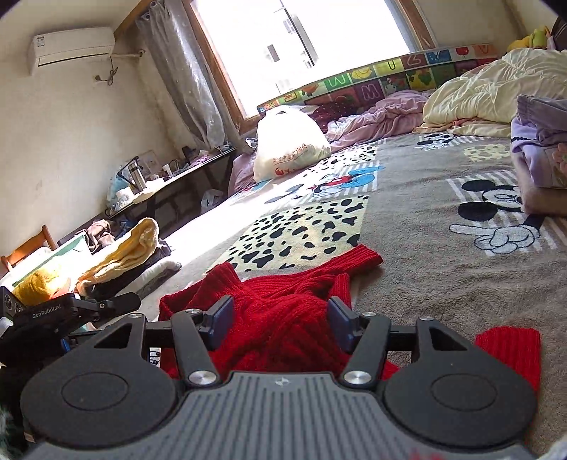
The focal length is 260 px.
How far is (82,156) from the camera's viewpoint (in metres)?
1.482

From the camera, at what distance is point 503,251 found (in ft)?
0.755

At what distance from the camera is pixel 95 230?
1.239 meters

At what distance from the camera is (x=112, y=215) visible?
56.96 inches

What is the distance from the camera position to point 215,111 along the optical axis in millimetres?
1802

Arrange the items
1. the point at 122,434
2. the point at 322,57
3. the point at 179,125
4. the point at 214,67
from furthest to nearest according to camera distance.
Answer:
the point at 179,125 → the point at 214,67 → the point at 322,57 → the point at 122,434

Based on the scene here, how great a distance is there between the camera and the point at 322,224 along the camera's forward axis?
0.498m

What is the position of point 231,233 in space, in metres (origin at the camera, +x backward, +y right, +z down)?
(-0.695, -0.129, -0.015)

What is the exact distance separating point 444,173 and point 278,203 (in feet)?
1.529

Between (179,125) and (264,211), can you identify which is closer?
(264,211)

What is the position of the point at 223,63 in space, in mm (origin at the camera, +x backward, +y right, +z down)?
(-1715, -446, -1388)

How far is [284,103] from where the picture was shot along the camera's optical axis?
163.1 cm

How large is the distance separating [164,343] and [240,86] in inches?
82.96

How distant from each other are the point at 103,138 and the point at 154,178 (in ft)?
1.965

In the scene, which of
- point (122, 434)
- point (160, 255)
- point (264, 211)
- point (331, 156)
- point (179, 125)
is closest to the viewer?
point (122, 434)

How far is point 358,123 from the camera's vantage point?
1174 mm

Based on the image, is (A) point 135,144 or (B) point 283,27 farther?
(A) point 135,144

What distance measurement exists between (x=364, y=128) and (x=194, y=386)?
1.303 meters

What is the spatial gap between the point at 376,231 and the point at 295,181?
0.617 m

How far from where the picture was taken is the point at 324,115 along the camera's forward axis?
52.87 inches

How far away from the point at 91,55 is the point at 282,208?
229.6 centimetres

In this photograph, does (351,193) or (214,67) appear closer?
(351,193)

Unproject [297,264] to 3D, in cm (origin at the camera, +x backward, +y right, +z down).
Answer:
(-40.5, 2.6, 3.8)
